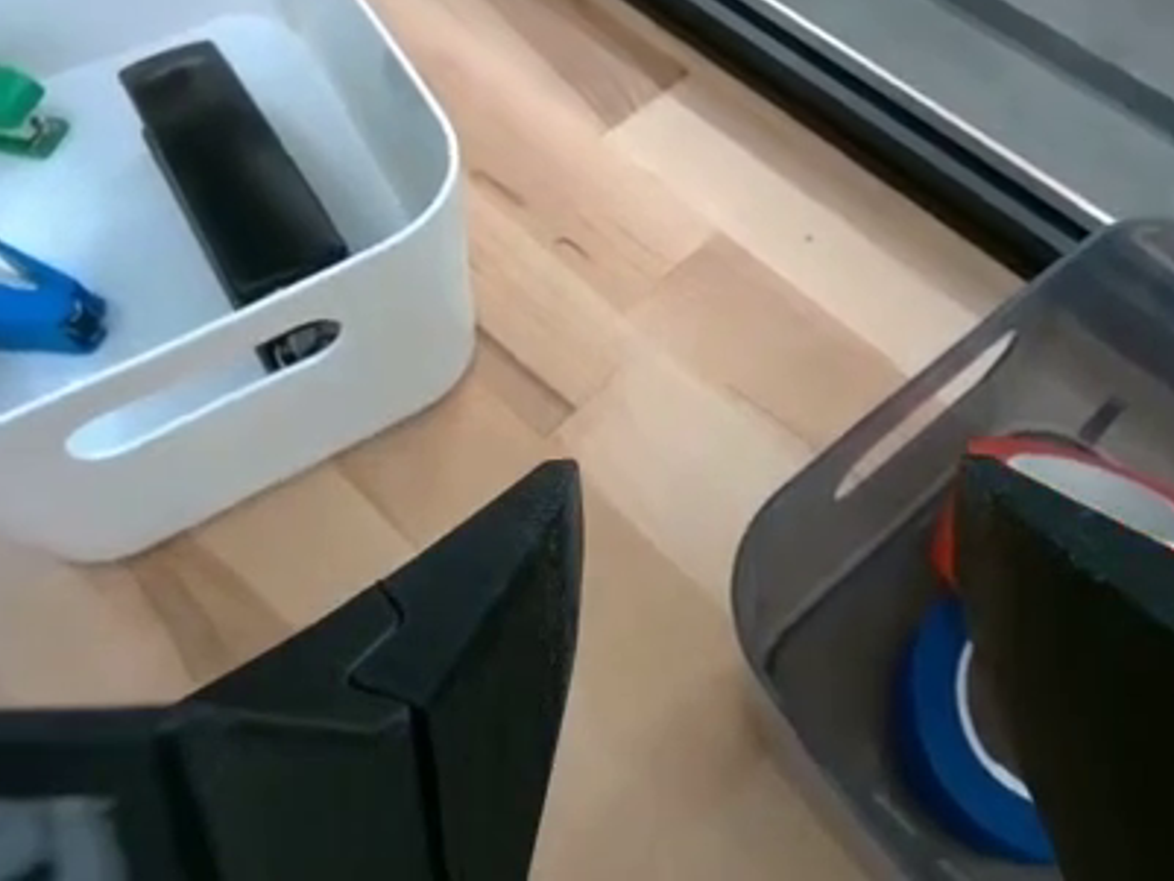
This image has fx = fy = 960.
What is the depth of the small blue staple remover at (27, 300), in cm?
25.7
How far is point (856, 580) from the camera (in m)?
0.243
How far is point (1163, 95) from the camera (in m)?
1.586
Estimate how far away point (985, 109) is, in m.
1.556
